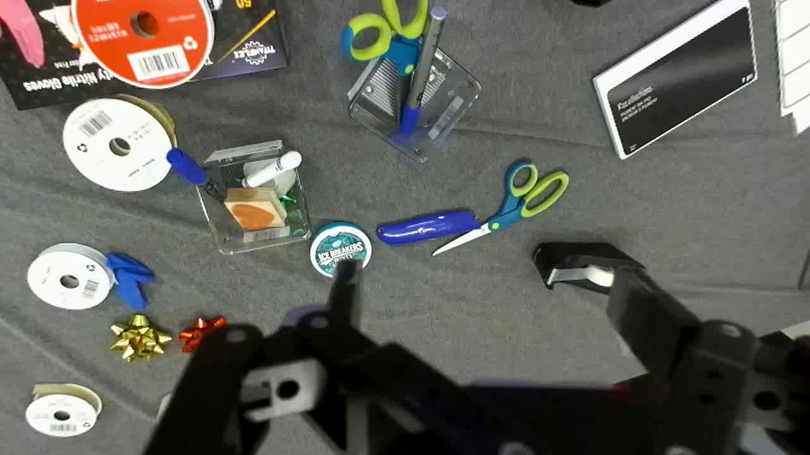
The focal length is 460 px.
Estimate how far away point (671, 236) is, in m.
0.73
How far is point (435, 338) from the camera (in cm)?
73.1
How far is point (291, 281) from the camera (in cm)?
62.3
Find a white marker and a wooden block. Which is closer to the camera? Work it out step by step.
White marker: at (288, 162), depth ≈ 44.1 cm
Wooden block: at (257, 210), depth ≈ 49.3 cm
Compare the depths: 44.1 < 49.3
Closer: white marker
